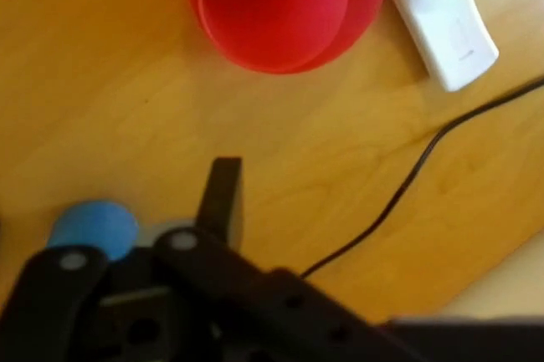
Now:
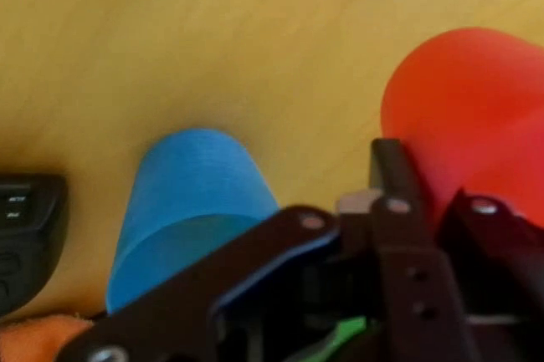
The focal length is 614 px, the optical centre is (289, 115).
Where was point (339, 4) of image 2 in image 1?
[220, 135]
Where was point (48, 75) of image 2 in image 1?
[8, 146]
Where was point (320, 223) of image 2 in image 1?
on the gripper
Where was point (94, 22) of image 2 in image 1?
[51, 117]
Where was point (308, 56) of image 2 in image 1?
[193, 165]
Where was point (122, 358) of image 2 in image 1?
on the gripper
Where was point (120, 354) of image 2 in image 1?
on the gripper
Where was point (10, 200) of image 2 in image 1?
out of view
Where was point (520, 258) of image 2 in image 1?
on the gripper
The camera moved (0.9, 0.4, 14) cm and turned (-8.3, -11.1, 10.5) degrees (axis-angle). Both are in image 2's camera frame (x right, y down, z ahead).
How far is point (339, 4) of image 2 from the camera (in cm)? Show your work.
Same point in image 1: (220, 135)
Lens distortion: small
With the camera's turn undone = (220, 135) rotated by (8.3, 11.1, -10.5) degrees = (335, 47)
Disparity in y = 47 − 4 = 43 px
Pixels from centre = 47 − 115 = -68 px
Depth = (focal length × move down − pixels from centre × move ahead) / disparity = (614 × 0.4 − (-68) × 14) / 43 = (245.6 − (-952)) / 43 = 1197.6 / 43 = 27.9 cm
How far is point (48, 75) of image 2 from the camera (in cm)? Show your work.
Same point in image 1: (8, 146)
Lens distortion: small
With the camera's turn undone = (8, 146) rotated by (8.3, 11.1, -10.5) degrees = (143, 95)
Disparity in x = 143 − 48 = 95 px
Pixels from centre = 143 − 289 = -146 px
Depth = (focal length × move right − pixels from centre × move ahead) / disparity = (614 × 0.9 − (-146) × 14) / 95 = (552.6 − (-2044)) / 95 = 2596.6 / 95 = 27.3 cm
